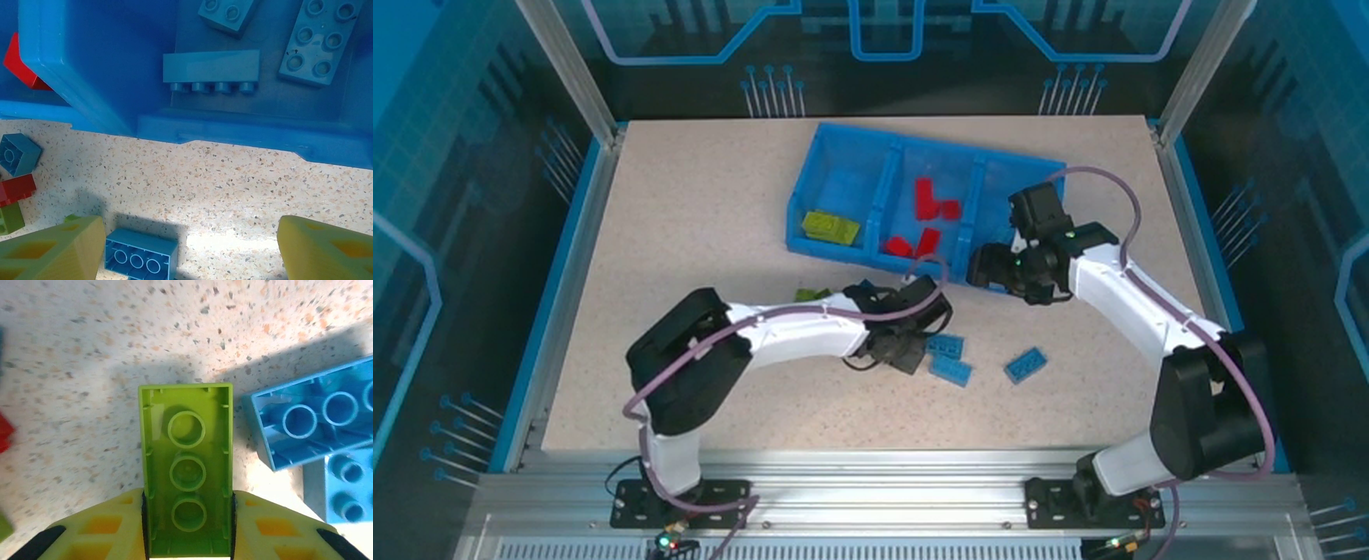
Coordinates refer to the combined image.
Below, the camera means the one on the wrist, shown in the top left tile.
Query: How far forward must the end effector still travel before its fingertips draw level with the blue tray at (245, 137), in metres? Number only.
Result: 0.05
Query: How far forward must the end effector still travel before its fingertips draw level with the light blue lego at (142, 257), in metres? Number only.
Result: 0.06
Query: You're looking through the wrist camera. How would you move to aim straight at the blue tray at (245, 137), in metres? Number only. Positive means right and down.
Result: 0.03, -0.02
